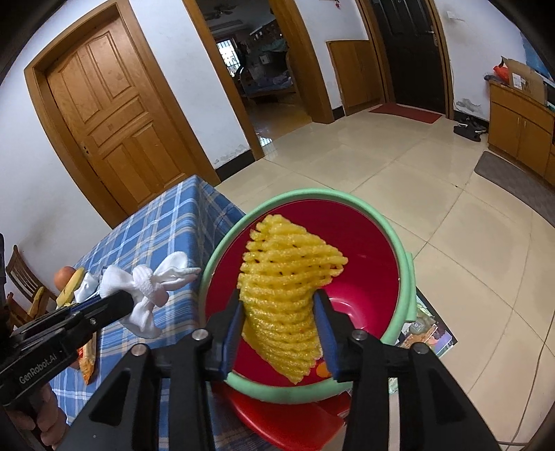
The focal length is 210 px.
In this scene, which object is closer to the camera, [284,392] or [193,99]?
[284,392]

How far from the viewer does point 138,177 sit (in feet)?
4.844

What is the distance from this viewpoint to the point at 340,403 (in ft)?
0.933

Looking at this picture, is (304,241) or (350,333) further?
(304,241)

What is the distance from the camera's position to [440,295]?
57.2 centimetres

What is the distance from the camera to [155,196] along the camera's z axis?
1.648 m

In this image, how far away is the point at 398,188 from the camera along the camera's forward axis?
986 millimetres

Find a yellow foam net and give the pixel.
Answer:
[288,277]

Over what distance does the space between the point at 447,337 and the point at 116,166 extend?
6.987 ft

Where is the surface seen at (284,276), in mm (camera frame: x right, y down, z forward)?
(3, 17, 103)

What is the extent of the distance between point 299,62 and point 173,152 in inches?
57.80

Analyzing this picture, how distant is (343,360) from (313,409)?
0.782 ft

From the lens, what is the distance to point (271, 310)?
0.342 feet

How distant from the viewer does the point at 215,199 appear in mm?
468

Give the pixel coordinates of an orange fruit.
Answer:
[66,277]

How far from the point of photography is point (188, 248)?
25.8 cm

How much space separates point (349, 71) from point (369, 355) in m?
2.530

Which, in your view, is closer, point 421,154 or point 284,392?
point 284,392

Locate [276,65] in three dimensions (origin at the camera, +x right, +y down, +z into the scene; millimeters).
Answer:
(-30, -3433, 3109)
